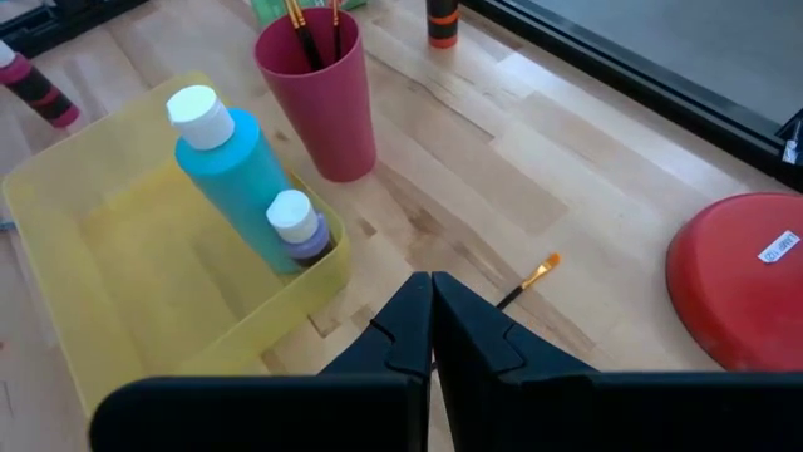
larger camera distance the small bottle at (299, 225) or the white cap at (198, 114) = the small bottle
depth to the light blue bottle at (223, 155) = 219 millimetres
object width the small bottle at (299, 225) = 28 millimetres
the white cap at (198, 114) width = 26 millimetres
